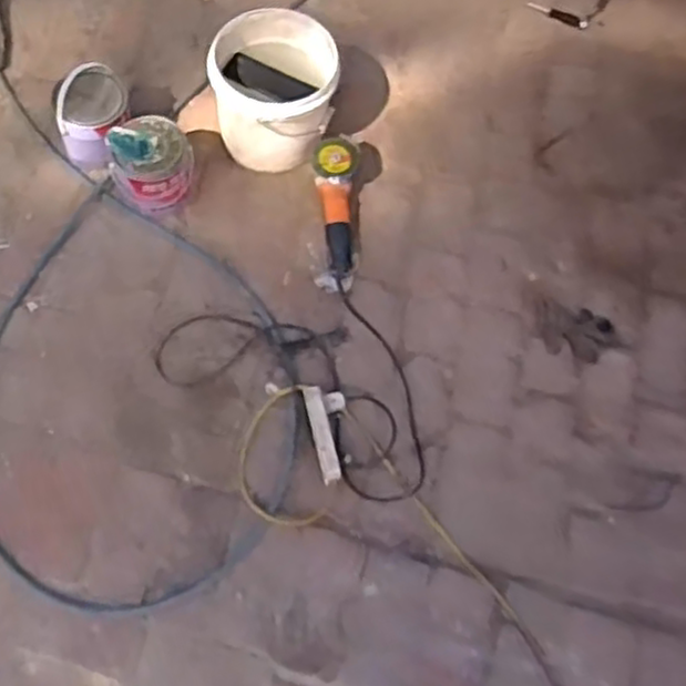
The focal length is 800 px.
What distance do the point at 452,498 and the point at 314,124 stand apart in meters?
0.763

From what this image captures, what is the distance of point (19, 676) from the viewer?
132.4 centimetres

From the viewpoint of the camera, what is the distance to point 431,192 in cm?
171.0

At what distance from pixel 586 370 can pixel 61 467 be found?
1005mm

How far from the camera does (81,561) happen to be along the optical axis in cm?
138.0

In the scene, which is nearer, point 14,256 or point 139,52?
point 14,256

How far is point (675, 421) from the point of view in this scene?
1.611 meters

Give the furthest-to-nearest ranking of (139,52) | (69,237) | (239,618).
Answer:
(139,52), (69,237), (239,618)

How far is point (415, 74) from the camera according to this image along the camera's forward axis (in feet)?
5.977

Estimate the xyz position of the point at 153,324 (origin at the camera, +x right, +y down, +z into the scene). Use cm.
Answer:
(-37.5, -3.9, 154.0)

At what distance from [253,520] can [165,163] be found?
695mm

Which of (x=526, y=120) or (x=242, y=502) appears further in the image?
(x=526, y=120)

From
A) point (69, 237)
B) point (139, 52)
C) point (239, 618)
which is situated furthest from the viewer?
point (139, 52)

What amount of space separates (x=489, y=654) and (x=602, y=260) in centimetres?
80.5

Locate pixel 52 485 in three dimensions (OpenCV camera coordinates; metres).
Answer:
(-0.519, 0.252, 1.404)

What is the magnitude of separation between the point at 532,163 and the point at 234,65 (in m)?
0.687

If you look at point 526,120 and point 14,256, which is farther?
point 526,120

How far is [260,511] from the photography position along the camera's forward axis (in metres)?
1.452

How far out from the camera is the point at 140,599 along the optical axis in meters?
1.386

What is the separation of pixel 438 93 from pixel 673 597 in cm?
110.4

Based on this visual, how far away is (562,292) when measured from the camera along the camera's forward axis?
168.0 cm

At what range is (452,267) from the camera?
5.494 ft

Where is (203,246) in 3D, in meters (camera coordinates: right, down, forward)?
(-0.288, -0.199, 1.598)
